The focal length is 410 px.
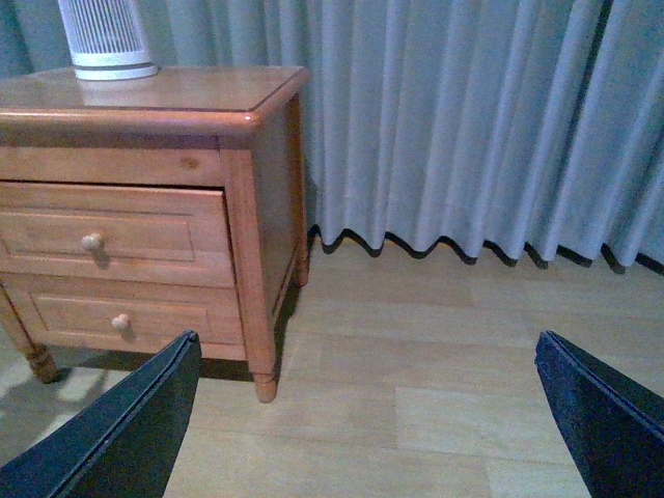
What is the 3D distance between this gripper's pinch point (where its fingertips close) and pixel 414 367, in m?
0.734

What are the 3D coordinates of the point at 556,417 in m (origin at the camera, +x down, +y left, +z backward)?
(0.037, -0.050, -0.092)

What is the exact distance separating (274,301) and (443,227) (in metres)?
0.614

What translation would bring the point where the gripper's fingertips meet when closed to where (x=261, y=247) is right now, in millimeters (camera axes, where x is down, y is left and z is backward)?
(-31, 99, -436)

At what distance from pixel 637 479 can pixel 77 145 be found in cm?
54.6

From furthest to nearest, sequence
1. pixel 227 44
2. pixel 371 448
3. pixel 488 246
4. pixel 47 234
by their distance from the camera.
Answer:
1. pixel 488 246
2. pixel 227 44
3. pixel 371 448
4. pixel 47 234

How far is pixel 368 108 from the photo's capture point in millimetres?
936

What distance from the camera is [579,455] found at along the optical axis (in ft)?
0.291

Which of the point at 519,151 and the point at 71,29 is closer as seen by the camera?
the point at 71,29

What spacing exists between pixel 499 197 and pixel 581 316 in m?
0.334

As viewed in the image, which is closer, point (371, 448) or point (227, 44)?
point (371, 448)

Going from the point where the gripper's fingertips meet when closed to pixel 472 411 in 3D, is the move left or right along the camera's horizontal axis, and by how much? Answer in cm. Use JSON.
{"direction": "right", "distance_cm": 23.3}

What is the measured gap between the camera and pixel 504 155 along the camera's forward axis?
0.943 metres

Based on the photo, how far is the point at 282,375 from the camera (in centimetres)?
77.5

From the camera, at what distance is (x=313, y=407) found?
2.343ft

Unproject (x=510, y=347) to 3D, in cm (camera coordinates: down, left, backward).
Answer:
(19.0, -36.4, -83.7)

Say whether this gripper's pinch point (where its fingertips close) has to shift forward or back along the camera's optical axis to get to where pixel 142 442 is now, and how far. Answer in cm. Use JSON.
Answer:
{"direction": "back", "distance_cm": 2.5}

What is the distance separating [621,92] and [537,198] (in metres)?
0.275

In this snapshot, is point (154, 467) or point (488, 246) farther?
point (488, 246)

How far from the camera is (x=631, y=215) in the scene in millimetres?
972

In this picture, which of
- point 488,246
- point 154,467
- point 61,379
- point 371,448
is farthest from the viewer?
point 488,246

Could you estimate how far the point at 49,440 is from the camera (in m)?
0.065

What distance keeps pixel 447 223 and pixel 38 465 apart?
1.087 m

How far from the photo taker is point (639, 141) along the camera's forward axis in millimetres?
883

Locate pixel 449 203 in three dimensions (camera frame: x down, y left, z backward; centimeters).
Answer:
(-12.8, -30.0, -105.4)

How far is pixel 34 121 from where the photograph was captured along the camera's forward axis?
44.9cm
